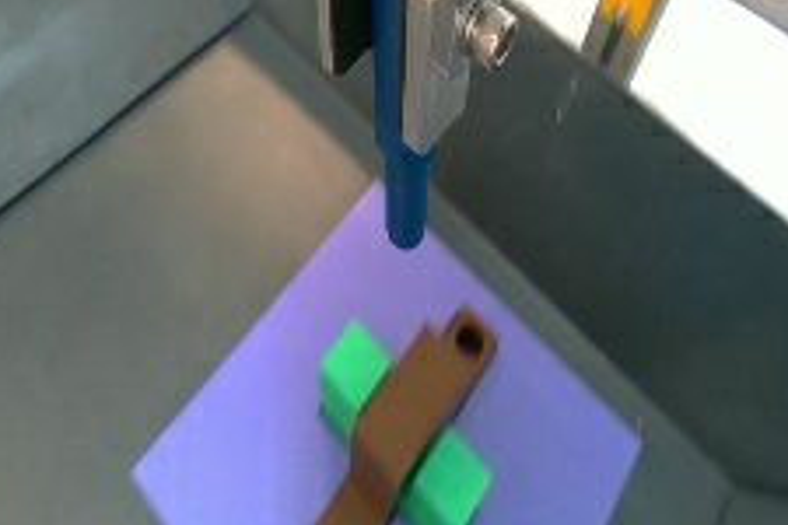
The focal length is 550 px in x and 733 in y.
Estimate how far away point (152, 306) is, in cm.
43.5
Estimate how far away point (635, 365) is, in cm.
41.9
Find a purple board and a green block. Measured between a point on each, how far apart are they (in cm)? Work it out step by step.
Purple board: at (246, 467), depth: about 33.5 cm
Green block: at (358, 362), depth: about 31.1 cm
Offset across the image: about 8.8 cm
Depth offset = 33.5 - 31.1 = 2.4 cm
Total distance = sqrt(offset across the image^2 + depth offset^2) = sqrt(8.8^2 + 2.4^2) = 9.1 cm
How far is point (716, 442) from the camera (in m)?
0.395
